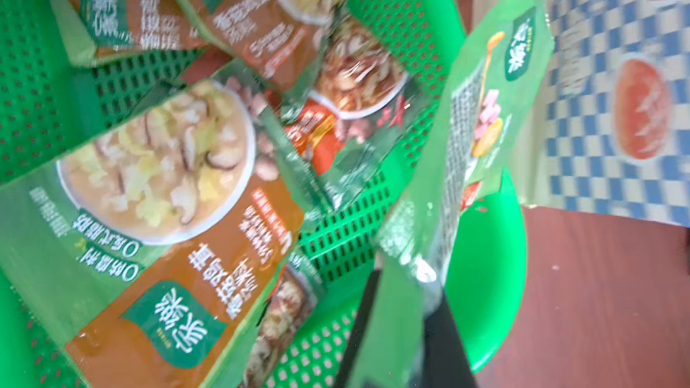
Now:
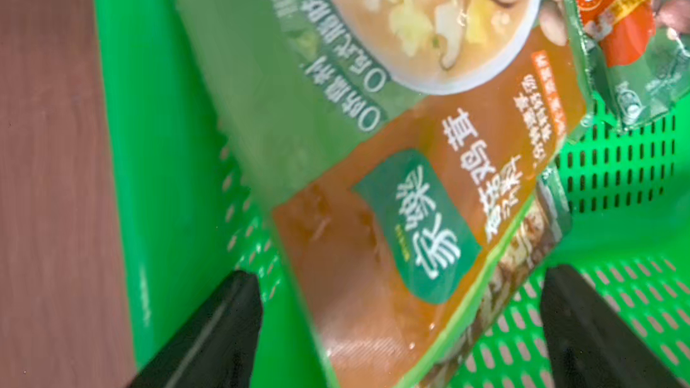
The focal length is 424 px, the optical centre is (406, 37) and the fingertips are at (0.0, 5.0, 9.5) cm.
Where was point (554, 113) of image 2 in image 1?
[272, 223]
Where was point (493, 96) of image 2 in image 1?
[224, 228]
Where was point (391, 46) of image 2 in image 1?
[140, 226]
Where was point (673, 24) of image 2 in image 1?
[358, 134]
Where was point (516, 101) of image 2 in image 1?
[240, 226]
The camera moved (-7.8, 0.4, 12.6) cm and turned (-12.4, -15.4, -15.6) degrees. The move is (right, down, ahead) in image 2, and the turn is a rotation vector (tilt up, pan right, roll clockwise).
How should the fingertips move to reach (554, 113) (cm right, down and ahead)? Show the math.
Match in image 1: (272, 223)
Lens distortion: small
Without the rotation = (272, 223) rotated by (12.4, 15.4, 15.6) degrees = (366, 92)
Parallax in x = 366 - 554 = -188 px
Pixels from centre = 366 - 406 = -40 px
Depth = (focal length * move right - pixels from centre * move ahead) / parallax = (424 * (-7.8) - (-40) * 12.6) / (-188) = (-3307.2 - (-504)) / (-188) = -2803.2 / (-188) = 14.9 cm
Right of the camera ≈ 5.2 cm
Down from the camera ≈ 2.5 cm
Offset = (right, down, depth) - fingertips = (5.2, 2.5, 14.9) - (0.0, 5.0, 9.5) = (5.2, -2.5, 5.4) cm
If I closed now, would that point be between the fingertips? no
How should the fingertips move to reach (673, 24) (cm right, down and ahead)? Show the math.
Match in image 1: (358, 134)
Lens distortion: small
Without the rotation = (358, 134) rotated by (12.4, 15.4, 15.6) degrees = (460, 41)
Parallax in x = 460 - 673 = -213 px
Pixels from centre = 460 - 406 = 54 px
Depth = (focal length * move right - pixels from centre * move ahead) / parallax = (424 * (-7.8) - 54 * 12.6) / (-213) = (-3307.2 - 680.4) / (-213) = -3987.6 / (-213) = 18.7 cm
Right of the camera = (x - centre x) * depth / focal length = (673 - 406) * 18.7 / 424 = 11.8 cm
Down from the camera = (y - centre y) * depth / focal length = (24 - 37) * 18.7 / 424 = -0.6 cm
Offset = (right, down, depth) - fingertips = (11.8, -0.6, 18.7) - (0.0, 5.0, 9.5) = (11.8, -5.6, 9.2) cm
If I closed now, would that point be between the fingertips? no
